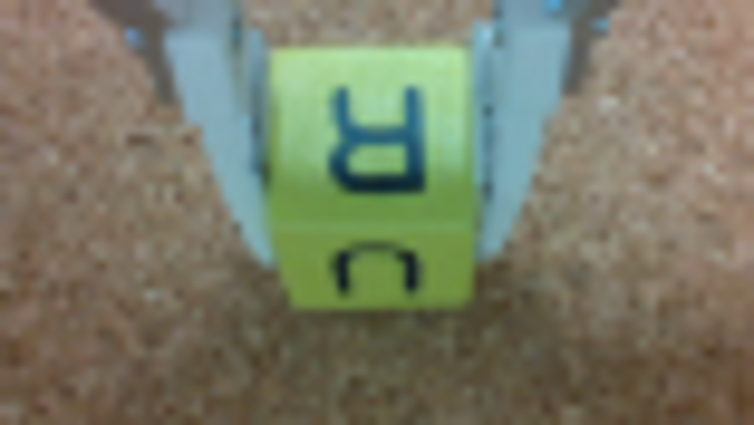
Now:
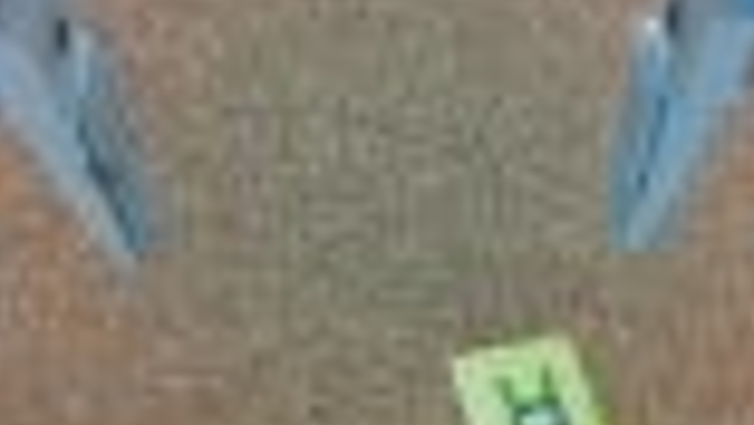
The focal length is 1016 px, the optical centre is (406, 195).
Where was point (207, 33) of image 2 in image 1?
out of view
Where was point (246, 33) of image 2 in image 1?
out of view
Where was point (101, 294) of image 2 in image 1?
out of view
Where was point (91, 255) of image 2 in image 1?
out of view
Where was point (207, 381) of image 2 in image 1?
out of view
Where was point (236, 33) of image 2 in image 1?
out of view
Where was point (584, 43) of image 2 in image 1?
out of view
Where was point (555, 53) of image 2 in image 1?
out of view
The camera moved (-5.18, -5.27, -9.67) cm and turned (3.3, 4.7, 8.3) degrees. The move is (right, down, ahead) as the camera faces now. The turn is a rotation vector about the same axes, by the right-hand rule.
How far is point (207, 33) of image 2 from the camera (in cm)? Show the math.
Same point in image 1: out of view, so can't triangulate
Depth by eye ≈ 37.9 cm
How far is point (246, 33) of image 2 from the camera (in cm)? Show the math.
Same point in image 1: out of view, so can't triangulate
Depth by eye ≈ 38.0 cm
